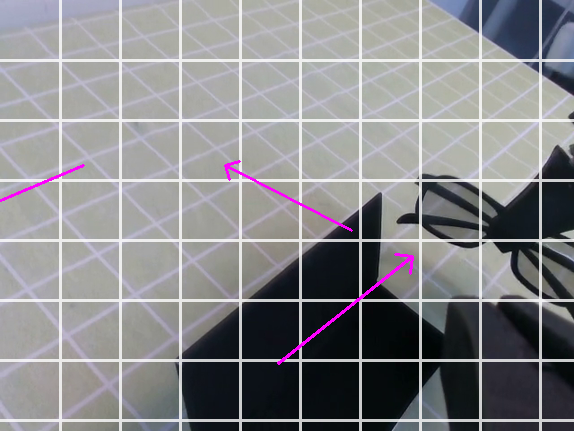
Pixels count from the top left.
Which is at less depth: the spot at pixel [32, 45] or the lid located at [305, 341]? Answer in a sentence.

The nearer to the camera, of the spot at pixel [32, 45] and the lid located at [305, 341], is the lid located at [305, 341].

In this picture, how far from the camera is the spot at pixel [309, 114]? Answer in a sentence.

The image puts the spot at pixel [309, 114] at a depth of 53.3 centimetres.

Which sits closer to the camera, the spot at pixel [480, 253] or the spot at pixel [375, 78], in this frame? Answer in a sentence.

Between the spot at pixel [480, 253] and the spot at pixel [375, 78], the one that comes first in depth is the spot at pixel [480, 253].

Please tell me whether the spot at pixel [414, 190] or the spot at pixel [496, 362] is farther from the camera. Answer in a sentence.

Of the pair the spot at pixel [414, 190] and the spot at pixel [496, 362], the one farther out is the spot at pixel [414, 190].

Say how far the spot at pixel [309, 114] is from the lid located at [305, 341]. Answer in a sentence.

In the real scene, the spot at pixel [309, 114] and the lid located at [305, 341] are separated by 28.1 centimetres, point to point.

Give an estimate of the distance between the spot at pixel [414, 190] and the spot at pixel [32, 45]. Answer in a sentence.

The real-world distance between the spot at pixel [414, 190] and the spot at pixel [32, 45] is approximately 37.3 centimetres.

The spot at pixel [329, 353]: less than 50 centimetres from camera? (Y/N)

Y

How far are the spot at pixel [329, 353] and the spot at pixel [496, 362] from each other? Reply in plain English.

Straight-line distance, the spot at pixel [329, 353] to the spot at pixel [496, 362]: 25.5 centimetres.

